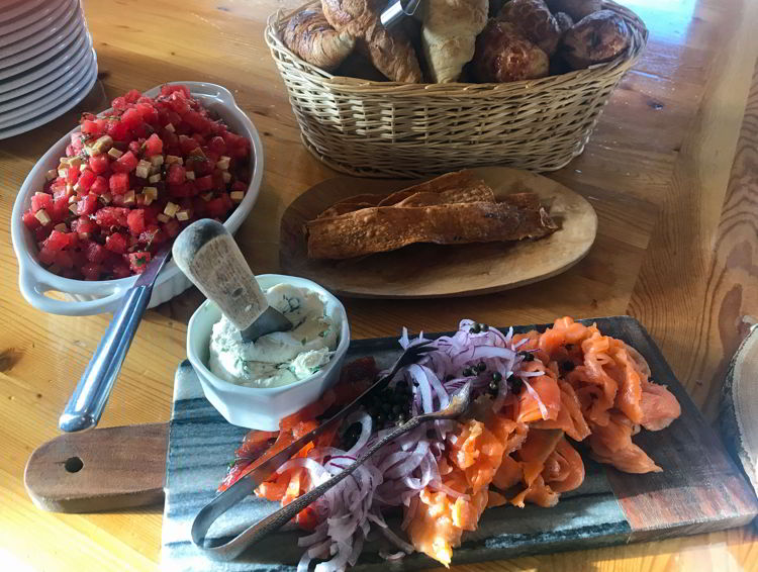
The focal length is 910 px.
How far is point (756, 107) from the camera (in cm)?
97.9
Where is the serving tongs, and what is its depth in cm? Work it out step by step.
Pixel: (319, 489)
Opposite edges: (198, 546), (469, 384)
Size in pixels = sqrt((469 - 198)^2 + (546 - 384)^2) = 316 px
True size ≈ 20.9 cm
Depth = focal length * true size / size in pixels = 910 * 20.9 / 316 = 60.2 cm
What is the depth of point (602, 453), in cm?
64.5
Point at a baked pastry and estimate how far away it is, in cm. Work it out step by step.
Pixel: (427, 219)
Opposite edges: (305, 229), (542, 207)
Size in pixels = sqrt((542 - 305)^2 + (229 - 207)^2) = 238 px
True size ≈ 19.8 cm
Depth = focal length * true size / size in pixels = 910 * 19.8 / 238 = 75.7 cm
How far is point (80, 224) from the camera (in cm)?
71.9
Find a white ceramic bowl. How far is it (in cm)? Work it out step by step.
Pixel: (115, 288)
Opposite edges: (24, 296), (251, 122)
Size in pixels = sqrt((251 - 24)^2 + (296 - 122)^2) = 286 px
True size ≈ 22.3 cm
Depth = focal length * true size / size in pixels = 910 * 22.3 / 286 = 71.0 cm
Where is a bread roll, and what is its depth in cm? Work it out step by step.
Pixel: (506, 56)
Opposite edges: (476, 45), (548, 68)
Size in pixels = sqrt((548 - 476)^2 + (68 - 45)^2) = 76 px
True size ≈ 6.4 cm
Depth = focal length * true size / size in pixels = 910 * 6.4 / 76 = 76.6 cm
